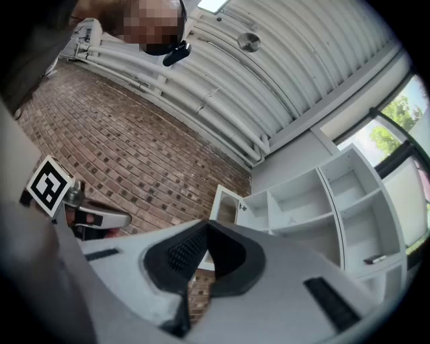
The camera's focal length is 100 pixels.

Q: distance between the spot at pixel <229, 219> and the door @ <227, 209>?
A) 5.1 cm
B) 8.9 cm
B
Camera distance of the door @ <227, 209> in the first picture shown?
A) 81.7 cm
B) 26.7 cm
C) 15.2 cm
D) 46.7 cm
A
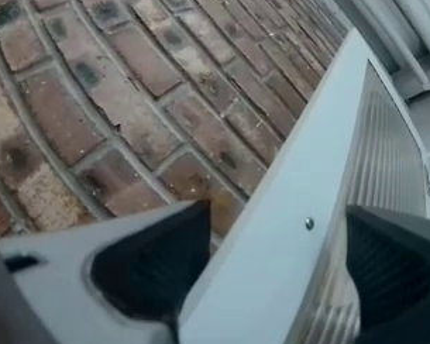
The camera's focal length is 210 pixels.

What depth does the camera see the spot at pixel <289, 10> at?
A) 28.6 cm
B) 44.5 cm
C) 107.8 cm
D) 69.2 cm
B
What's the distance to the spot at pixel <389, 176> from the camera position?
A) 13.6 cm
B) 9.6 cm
A
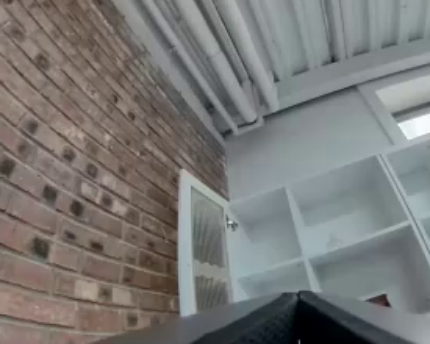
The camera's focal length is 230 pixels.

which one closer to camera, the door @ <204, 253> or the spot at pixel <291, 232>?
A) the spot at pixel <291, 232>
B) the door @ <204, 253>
B
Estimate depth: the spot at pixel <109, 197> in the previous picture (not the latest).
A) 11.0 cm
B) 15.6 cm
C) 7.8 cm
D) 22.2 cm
D
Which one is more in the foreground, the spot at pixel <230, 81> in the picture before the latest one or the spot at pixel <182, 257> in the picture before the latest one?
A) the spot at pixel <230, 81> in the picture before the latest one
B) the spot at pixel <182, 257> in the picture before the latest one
B
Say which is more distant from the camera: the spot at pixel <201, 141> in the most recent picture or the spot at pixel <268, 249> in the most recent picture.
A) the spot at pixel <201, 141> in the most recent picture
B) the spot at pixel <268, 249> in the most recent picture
A
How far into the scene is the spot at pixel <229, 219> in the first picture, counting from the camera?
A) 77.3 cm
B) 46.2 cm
A
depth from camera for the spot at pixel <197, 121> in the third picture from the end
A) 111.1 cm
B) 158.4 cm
A
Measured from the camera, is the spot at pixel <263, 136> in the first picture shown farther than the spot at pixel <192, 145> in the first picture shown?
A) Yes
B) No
A
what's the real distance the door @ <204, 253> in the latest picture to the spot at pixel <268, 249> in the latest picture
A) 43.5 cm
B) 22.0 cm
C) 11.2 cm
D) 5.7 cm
A
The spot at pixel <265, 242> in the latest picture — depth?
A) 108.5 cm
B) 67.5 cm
A
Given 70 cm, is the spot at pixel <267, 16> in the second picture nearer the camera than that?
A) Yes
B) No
A
